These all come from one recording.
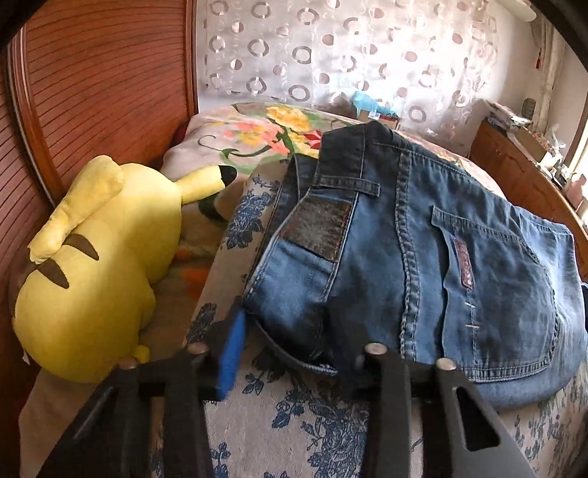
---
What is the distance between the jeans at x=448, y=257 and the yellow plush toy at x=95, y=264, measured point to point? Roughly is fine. Straight line: 359 mm.
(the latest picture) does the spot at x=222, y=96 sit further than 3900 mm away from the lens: No.
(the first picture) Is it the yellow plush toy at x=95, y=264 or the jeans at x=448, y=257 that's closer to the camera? The jeans are nearer the lens.
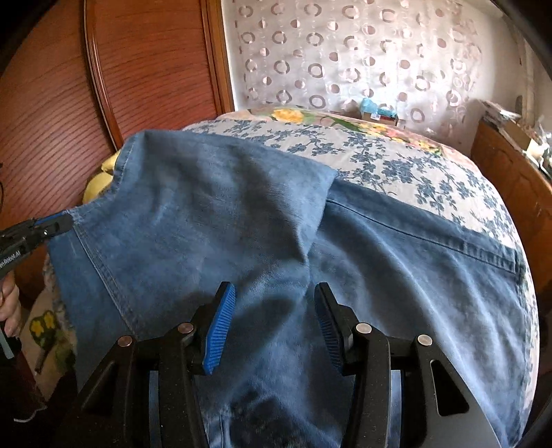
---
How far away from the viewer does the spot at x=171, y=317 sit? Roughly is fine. I'd estimate 132 mm.
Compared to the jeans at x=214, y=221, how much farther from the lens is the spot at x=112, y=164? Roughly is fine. by 300 mm
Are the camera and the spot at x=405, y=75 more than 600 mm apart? Yes.
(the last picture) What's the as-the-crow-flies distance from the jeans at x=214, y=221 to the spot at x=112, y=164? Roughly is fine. Roughly 550 mm.
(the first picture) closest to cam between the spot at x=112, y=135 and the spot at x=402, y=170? the spot at x=402, y=170
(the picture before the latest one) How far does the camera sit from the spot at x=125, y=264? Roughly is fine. That's 255 mm.
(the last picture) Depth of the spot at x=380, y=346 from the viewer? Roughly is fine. Maybe 66 mm.
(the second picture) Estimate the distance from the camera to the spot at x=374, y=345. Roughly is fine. 67 mm from the camera.
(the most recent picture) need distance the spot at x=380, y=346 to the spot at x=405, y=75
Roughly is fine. Best guess: 2056 mm.
